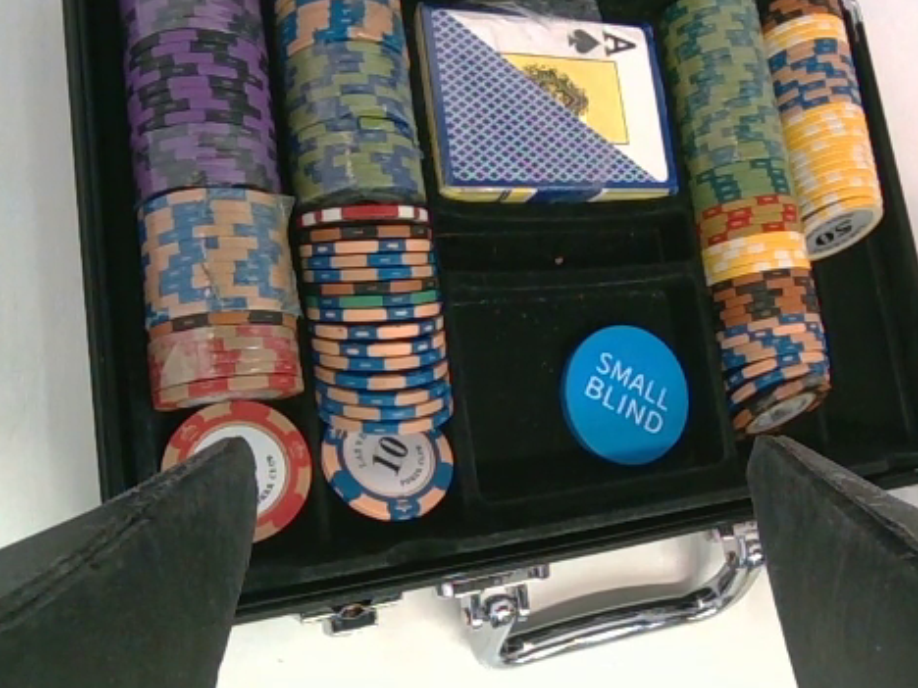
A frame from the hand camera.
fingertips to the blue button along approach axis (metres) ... 0.101
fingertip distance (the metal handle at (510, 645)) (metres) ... 0.143
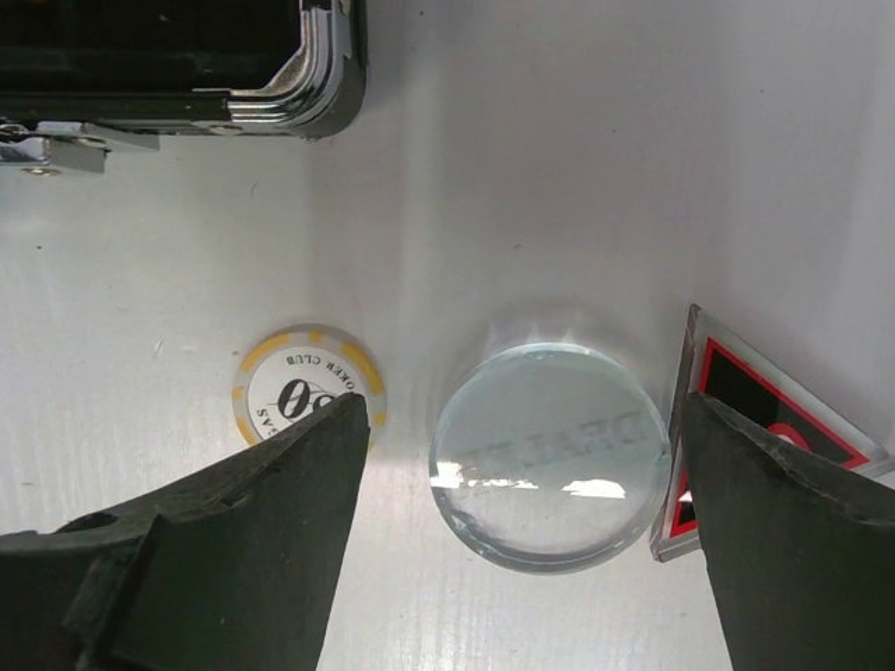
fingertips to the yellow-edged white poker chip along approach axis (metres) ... 0.013
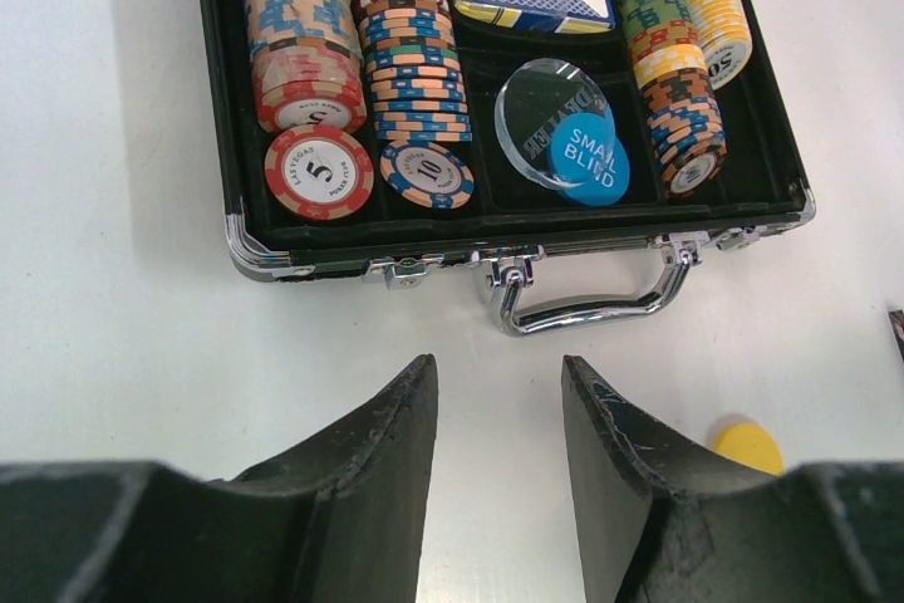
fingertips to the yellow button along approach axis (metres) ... 0.043
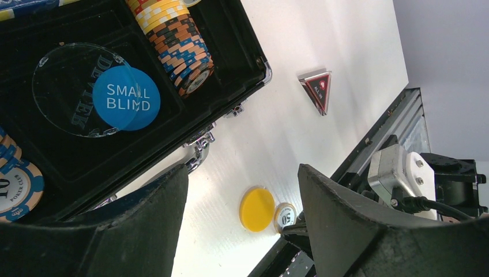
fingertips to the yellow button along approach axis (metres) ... 0.038
